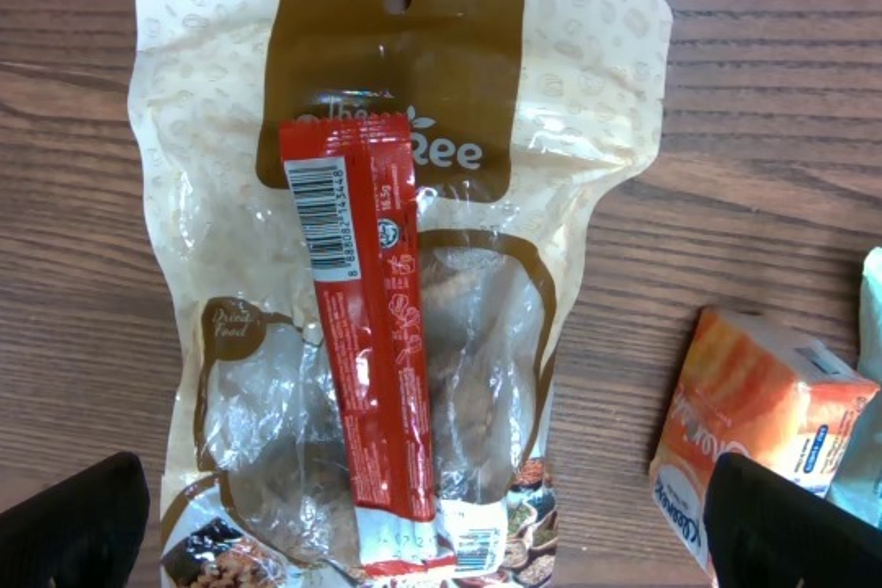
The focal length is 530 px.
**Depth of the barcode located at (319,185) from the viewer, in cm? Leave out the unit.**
13.5

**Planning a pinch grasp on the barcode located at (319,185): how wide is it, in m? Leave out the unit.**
0.014

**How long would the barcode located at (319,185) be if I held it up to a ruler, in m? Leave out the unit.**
0.032

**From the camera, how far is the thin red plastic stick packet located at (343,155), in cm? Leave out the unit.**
13.3

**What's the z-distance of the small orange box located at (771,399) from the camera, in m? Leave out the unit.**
0.142

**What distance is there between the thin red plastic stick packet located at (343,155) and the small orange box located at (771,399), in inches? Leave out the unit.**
5.2

